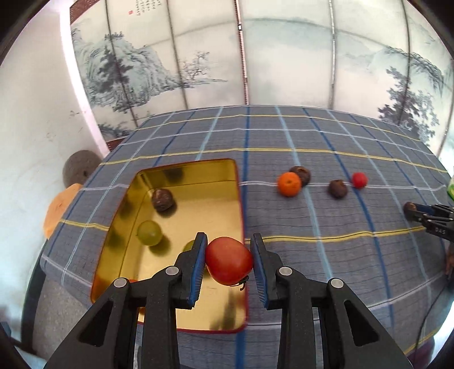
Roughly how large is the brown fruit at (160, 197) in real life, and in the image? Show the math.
True size ≈ 3.7 cm
Opposite edges: (156, 188), (167, 209)
Size in the image = √((167 - 156)² + (209 - 188)²) = 24 px
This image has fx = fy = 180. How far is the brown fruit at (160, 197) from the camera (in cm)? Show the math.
Distance from the camera = focal length · true size / size in the image = 180 · 3.7 / 24 = 27.8 cm
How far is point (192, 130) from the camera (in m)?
0.486
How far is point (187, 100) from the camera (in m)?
1.085
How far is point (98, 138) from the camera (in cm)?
134.3
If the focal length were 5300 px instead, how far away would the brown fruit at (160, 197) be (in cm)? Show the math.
Distance from the camera = focal length · true size / size in the image = 5300 · 3.7 / 24 = 817.1 cm
